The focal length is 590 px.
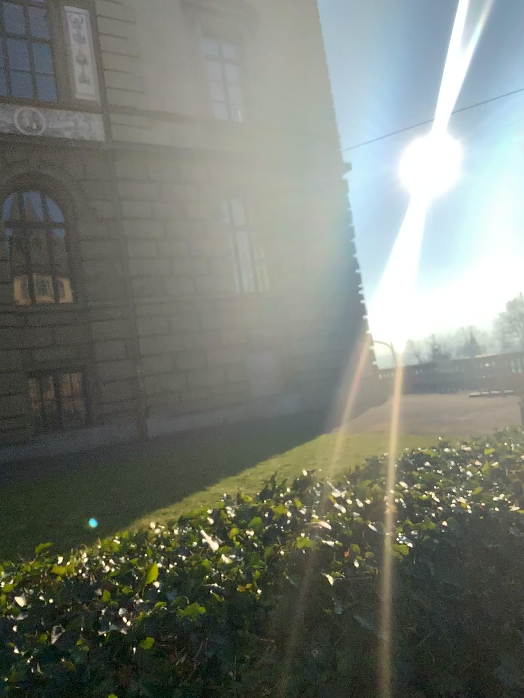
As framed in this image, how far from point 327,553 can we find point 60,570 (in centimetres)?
67

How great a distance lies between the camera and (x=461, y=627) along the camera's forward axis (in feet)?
4.73

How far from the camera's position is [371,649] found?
51.5 inches

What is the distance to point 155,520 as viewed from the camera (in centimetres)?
178

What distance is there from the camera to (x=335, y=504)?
1.82 metres

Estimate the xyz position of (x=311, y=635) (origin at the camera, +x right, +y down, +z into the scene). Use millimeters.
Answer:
(112, 654, 1302)

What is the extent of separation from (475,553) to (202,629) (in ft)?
2.58

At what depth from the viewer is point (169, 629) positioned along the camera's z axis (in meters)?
1.23

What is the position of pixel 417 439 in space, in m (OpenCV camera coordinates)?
(0.67, 0.42, 2.50)

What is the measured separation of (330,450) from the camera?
2.54 m

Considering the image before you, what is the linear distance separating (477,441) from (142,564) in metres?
1.48

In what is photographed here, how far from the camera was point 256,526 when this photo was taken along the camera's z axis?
1641mm

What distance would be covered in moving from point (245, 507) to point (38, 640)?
0.78 meters

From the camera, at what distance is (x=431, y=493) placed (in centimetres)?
185

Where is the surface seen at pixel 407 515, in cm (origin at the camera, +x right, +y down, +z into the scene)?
(43, 51, 171)

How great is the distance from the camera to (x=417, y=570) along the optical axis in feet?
4.89
